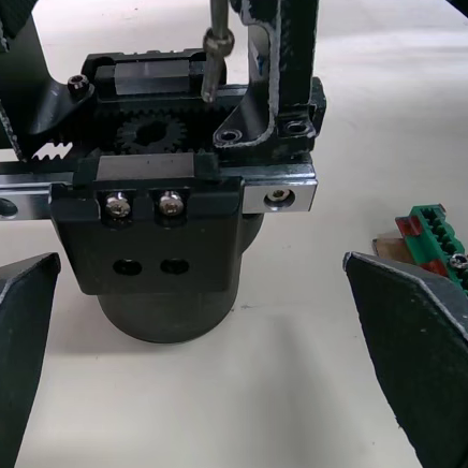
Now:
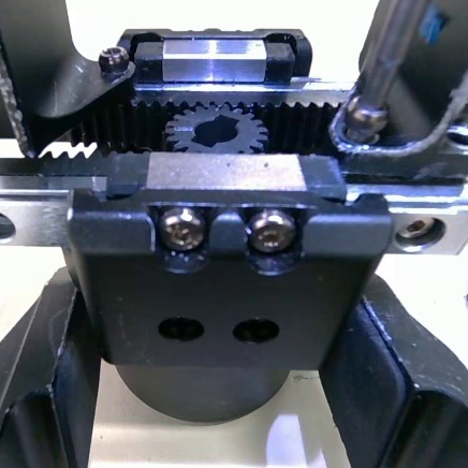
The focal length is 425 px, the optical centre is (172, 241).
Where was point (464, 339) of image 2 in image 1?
hidden
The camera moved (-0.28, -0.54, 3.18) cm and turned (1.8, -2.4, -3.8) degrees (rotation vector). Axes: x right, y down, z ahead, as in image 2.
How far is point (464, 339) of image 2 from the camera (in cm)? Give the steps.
In image 1: hidden, so can't triangulate
Estimated depth: about 10.4 cm
